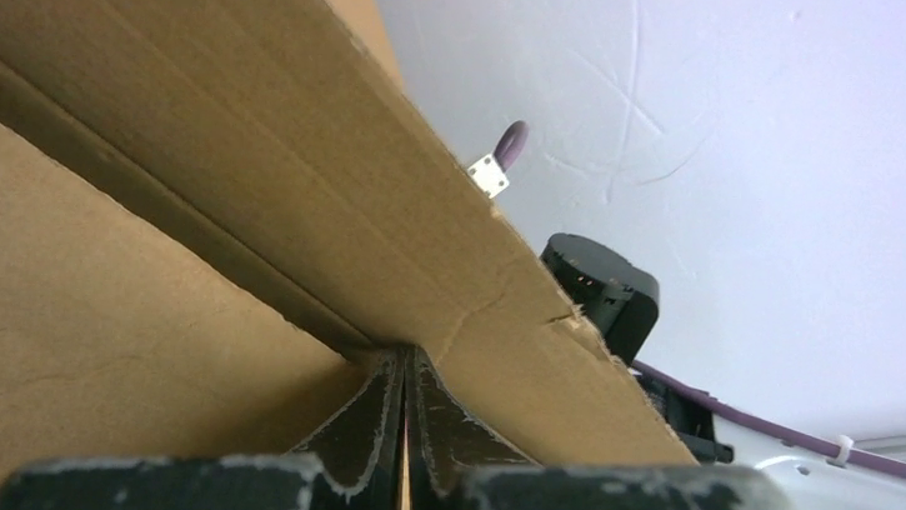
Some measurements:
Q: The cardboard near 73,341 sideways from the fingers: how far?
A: Approximately 60 mm left.
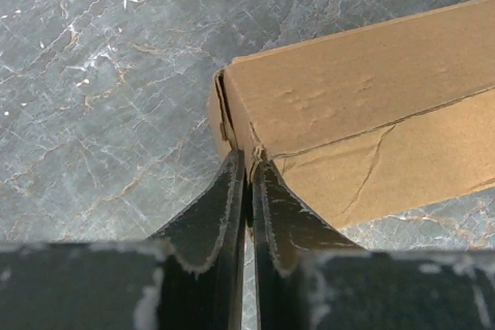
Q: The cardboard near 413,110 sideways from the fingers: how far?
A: Approximately 55 mm right.
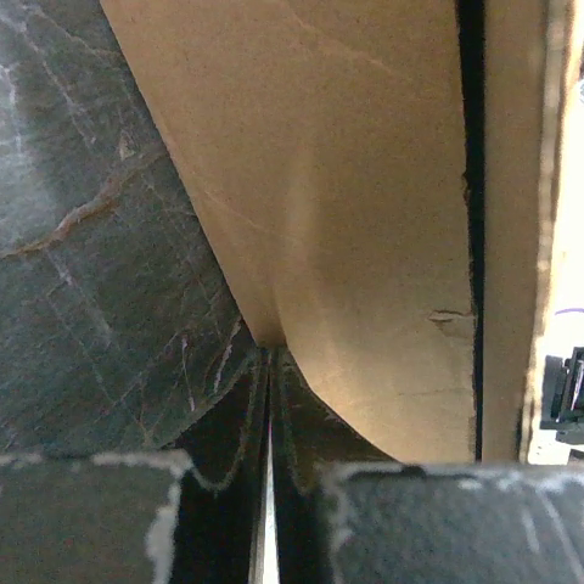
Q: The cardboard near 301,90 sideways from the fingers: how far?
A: Approximately 6 mm right.
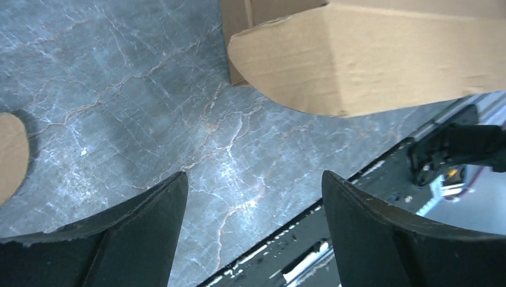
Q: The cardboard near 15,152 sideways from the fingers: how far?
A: Approximately 164 mm left.
